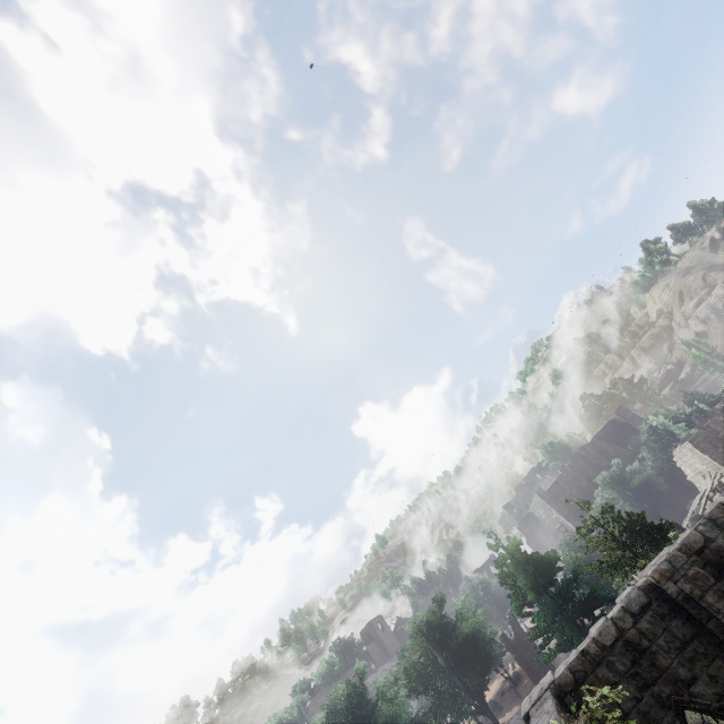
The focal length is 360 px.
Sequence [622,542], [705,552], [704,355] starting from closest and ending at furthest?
[705,552]
[622,542]
[704,355]

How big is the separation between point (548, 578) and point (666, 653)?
16237 millimetres

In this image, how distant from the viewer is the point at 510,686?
4853 cm

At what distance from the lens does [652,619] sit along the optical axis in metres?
9.53

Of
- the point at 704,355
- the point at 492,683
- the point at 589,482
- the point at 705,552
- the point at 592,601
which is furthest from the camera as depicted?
the point at 704,355

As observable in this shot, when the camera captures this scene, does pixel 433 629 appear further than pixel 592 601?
Yes

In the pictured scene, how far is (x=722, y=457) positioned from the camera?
31094mm

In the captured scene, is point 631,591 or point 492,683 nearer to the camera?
point 631,591

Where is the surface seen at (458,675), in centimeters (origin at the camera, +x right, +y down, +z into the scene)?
(915, 2970, 3425)

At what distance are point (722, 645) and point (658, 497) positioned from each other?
141 ft

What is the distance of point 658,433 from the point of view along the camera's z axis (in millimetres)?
45781

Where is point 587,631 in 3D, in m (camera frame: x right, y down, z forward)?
(13.74, 16.43, 22.05)

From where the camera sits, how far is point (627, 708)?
29.3ft

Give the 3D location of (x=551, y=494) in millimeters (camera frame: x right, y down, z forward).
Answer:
(28331, 19874, 54125)

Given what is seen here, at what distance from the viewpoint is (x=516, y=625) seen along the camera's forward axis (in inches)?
1602

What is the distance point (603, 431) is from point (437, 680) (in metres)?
48.4

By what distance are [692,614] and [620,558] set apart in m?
8.11

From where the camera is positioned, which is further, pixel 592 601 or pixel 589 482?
pixel 589 482

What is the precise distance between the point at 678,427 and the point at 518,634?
29920 millimetres

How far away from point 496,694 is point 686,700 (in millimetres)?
59164

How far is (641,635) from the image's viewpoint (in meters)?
9.45

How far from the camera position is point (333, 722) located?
31141mm

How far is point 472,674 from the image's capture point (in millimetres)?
34281
